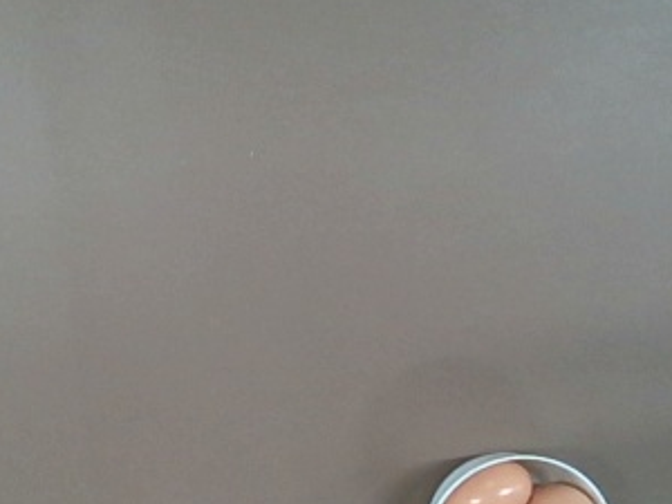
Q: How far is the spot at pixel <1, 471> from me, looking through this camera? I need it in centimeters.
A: about 54.1 centimeters
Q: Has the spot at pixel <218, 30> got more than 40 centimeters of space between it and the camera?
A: yes
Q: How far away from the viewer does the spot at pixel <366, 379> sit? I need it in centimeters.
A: about 56.2 centimeters
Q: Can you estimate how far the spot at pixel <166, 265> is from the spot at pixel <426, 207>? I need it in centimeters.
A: about 16.7 centimeters
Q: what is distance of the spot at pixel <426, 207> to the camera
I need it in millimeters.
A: about 559 millimeters
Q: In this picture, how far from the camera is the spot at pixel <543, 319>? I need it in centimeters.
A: about 57.1 centimeters
